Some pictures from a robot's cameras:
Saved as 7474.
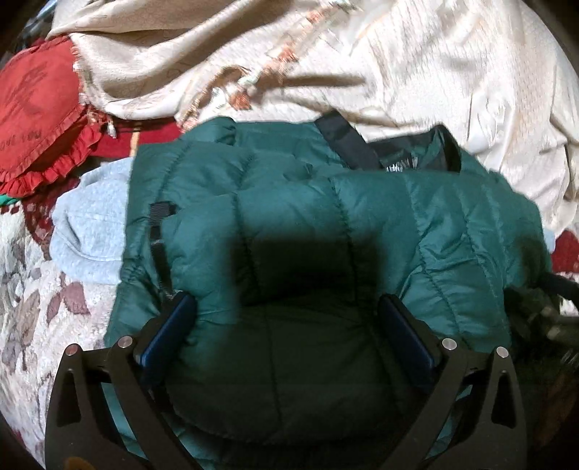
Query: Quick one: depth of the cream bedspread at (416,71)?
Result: Approx. 0.210 m
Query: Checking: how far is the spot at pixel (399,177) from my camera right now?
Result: Approx. 0.119 m
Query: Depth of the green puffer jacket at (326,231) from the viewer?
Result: Approx. 0.102 m
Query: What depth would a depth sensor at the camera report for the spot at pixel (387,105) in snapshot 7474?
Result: Approx. 0.218 m
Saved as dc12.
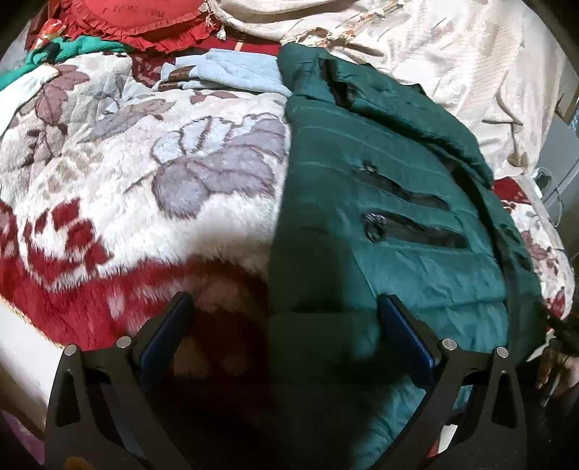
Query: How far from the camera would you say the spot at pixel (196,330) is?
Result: Approx. 0.097 m
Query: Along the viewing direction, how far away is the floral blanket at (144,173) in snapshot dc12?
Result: Approx. 0.135 m
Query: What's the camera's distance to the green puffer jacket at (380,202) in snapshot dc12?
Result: Approx. 0.140 m
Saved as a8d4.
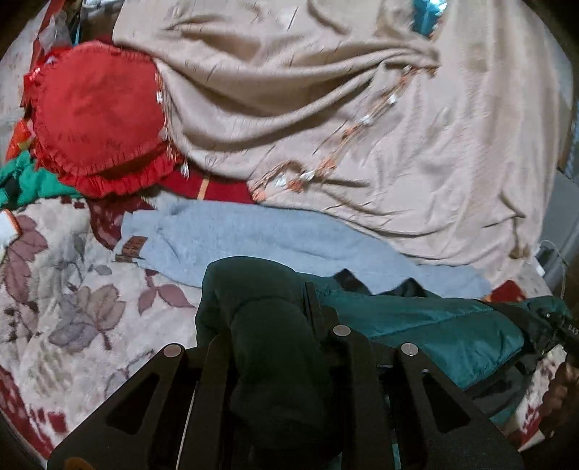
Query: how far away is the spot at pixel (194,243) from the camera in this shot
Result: Approx. 0.300 m
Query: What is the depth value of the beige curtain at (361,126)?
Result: Approx. 0.399 m
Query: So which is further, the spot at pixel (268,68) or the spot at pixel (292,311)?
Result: The spot at pixel (268,68)
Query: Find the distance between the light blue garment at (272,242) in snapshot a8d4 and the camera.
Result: Approx. 0.363 m
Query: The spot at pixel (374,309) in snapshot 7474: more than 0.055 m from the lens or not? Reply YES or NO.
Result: YES
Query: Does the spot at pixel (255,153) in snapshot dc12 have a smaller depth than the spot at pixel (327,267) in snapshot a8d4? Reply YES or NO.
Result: YES
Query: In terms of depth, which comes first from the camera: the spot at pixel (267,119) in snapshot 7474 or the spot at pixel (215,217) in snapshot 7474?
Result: The spot at pixel (215,217) in snapshot 7474
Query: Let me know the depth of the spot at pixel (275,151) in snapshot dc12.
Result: Approx. 0.162 m
